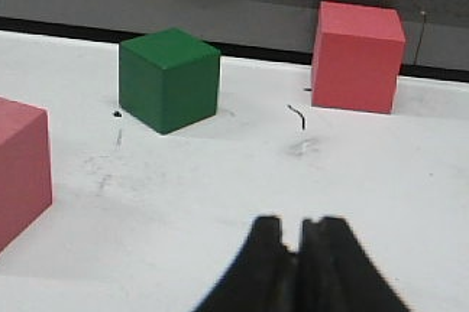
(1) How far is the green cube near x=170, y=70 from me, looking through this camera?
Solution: 17.4 in
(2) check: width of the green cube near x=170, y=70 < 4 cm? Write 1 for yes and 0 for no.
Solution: 0
